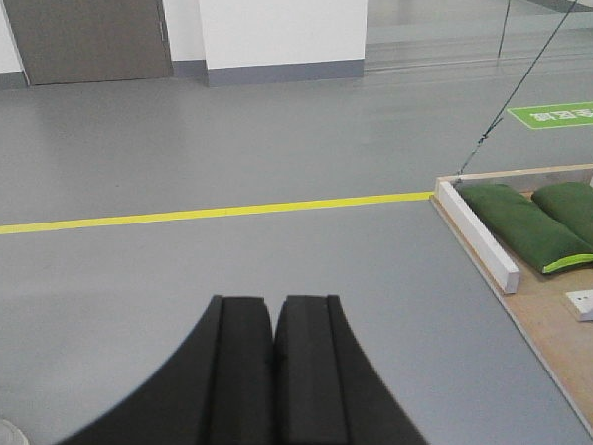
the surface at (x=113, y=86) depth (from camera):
3.00 m
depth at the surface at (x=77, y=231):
1.70 m
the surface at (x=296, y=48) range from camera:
2.86 m
